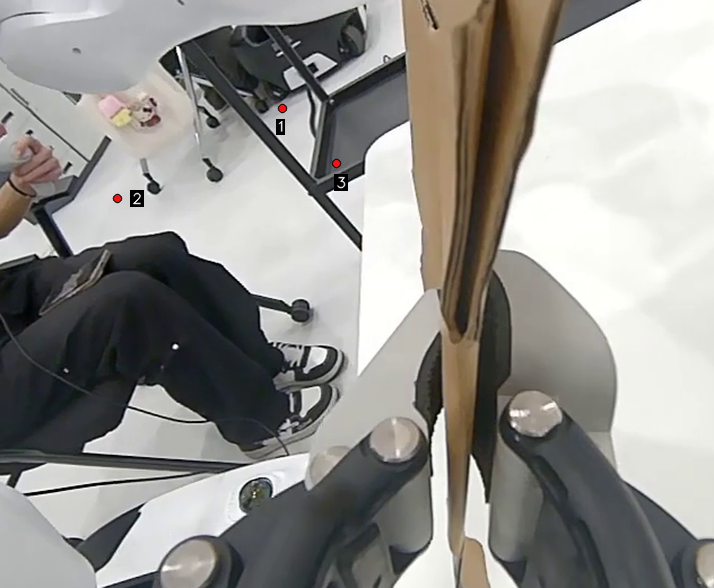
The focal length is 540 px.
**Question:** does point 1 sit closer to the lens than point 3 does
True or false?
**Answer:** False.

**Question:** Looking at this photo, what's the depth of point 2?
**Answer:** Point 2 sits about 2480 mm away.

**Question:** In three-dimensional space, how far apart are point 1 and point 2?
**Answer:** About 784 mm.

